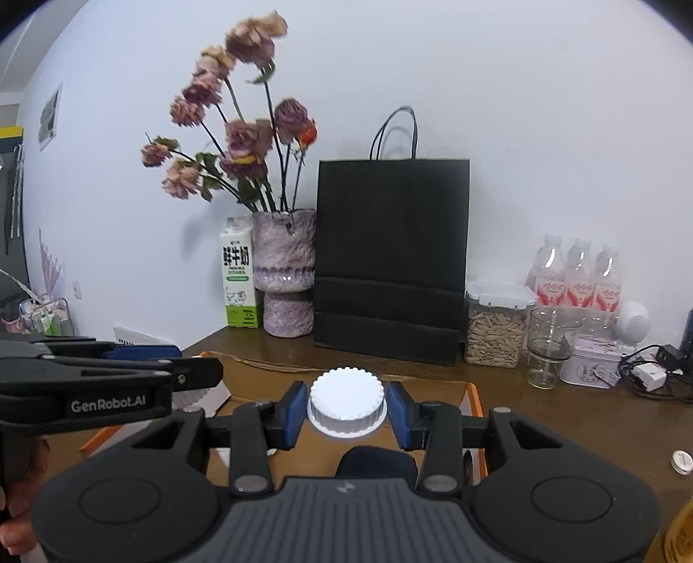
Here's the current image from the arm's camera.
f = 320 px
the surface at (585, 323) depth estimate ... 449 mm
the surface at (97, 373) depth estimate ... 100 mm
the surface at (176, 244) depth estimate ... 809 mm
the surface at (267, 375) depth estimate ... 383 mm
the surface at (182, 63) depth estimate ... 621 mm
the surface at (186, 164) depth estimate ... 476 mm
